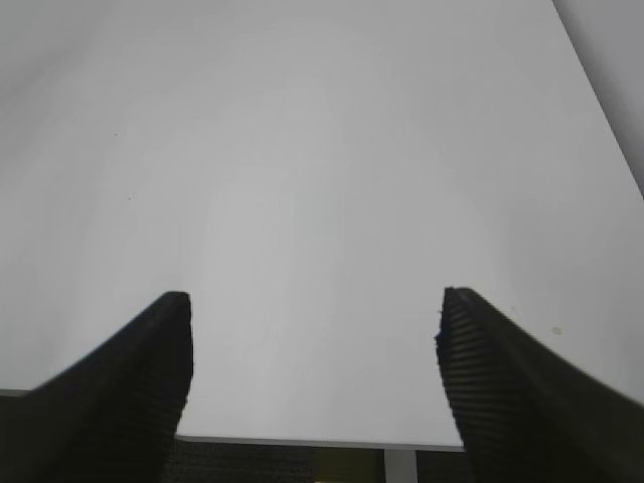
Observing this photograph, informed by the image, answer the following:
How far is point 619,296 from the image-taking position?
15.78 inches

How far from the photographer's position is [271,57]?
0.554 meters

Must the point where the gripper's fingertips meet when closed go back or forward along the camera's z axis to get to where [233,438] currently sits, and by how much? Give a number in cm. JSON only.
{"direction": "forward", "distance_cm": 20.4}

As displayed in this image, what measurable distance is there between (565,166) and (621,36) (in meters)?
0.190

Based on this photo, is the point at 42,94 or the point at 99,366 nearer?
the point at 99,366

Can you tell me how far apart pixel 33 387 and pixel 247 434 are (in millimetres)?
147

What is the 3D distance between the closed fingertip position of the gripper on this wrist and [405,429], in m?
0.247

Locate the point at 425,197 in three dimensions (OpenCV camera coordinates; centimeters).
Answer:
(9.2, -2.3, 45.0)

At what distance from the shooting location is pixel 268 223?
0.424 metres

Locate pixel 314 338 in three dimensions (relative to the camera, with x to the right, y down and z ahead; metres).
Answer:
(-0.007, 0.086, 0.366)

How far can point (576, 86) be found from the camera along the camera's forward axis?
1.822ft

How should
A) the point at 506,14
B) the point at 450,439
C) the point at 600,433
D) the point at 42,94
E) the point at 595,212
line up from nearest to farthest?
the point at 600,433 → the point at 450,439 → the point at 595,212 → the point at 42,94 → the point at 506,14

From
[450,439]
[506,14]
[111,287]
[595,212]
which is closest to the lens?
[450,439]

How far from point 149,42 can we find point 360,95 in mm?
245

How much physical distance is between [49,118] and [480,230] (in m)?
0.418

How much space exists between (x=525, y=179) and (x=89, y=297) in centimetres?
39.2

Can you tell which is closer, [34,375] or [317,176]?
[34,375]

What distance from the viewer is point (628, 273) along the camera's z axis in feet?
1.359

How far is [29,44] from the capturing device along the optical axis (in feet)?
1.782

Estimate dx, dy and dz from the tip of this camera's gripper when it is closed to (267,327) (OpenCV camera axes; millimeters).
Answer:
(-42, 53, 248)

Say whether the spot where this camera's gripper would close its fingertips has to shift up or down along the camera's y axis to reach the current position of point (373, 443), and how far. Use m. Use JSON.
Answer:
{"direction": "down", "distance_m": 0.120}

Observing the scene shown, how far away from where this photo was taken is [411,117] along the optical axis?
0.512 metres

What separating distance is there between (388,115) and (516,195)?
0.151 meters

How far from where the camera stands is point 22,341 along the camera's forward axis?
1.156 feet

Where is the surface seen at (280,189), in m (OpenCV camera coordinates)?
(-0.040, -0.030, 0.446)

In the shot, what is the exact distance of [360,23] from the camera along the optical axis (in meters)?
0.603

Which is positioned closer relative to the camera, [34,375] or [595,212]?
[34,375]
